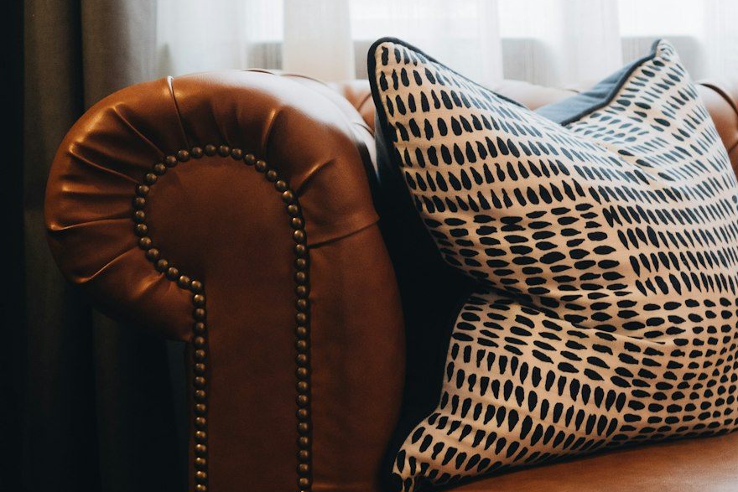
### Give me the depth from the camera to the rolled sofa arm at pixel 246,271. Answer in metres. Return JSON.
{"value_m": 0.877}

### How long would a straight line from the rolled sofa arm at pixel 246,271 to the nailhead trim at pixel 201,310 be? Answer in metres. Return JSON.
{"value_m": 0.050}

